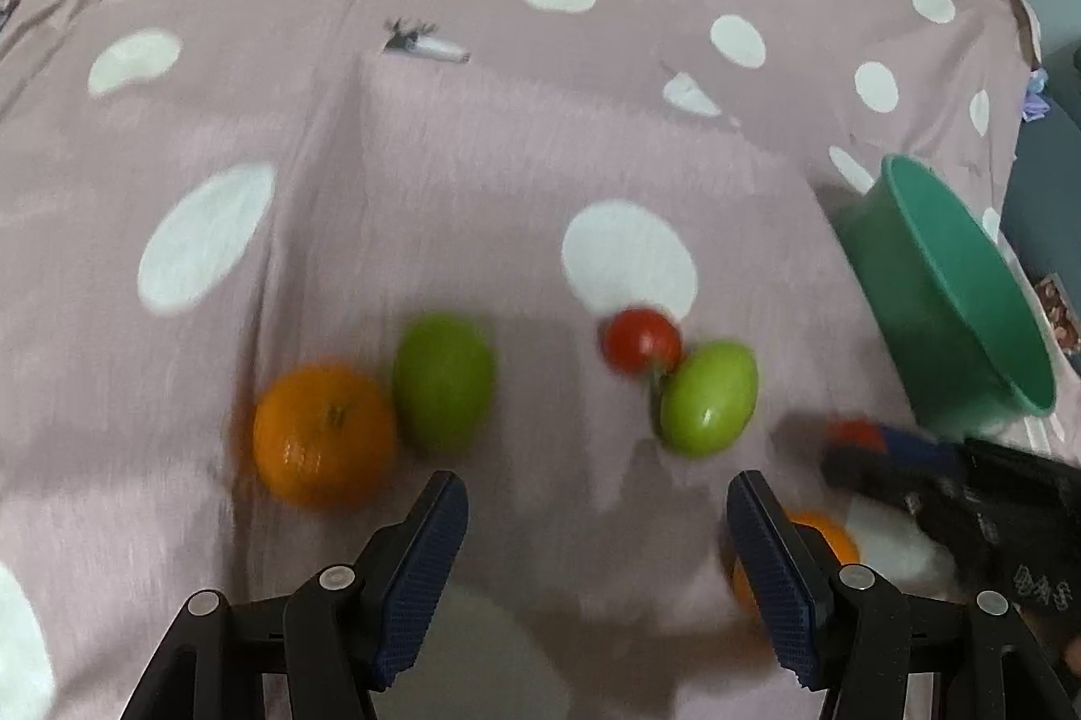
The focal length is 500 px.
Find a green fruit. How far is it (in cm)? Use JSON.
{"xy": [443, 384], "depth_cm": 14.1}
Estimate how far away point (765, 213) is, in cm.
27.6
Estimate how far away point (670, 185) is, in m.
0.266
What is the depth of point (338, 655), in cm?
5.5
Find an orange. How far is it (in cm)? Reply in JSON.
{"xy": [324, 436], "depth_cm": 11.2}
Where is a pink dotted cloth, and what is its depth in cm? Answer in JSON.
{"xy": [445, 138], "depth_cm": 21.5}
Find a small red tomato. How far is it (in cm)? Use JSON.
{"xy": [640, 341], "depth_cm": 19.1}
